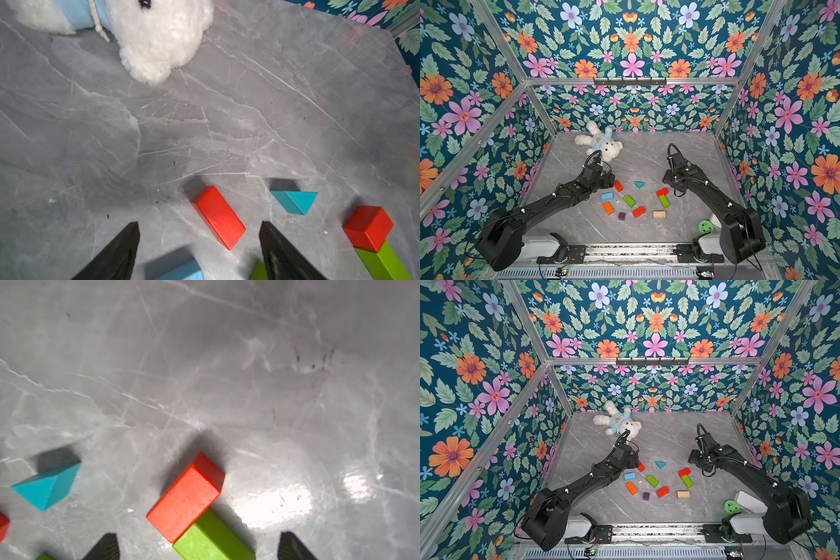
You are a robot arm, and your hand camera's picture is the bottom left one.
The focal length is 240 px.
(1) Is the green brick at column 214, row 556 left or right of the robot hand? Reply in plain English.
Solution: Aligning the TCP with the green brick at column 214, row 556 requires a shift to the right.
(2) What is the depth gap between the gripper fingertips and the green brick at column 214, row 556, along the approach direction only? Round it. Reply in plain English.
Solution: Along where the gripper points, the separation between its tips and the green brick at column 214, row 556 is 5 centimetres.
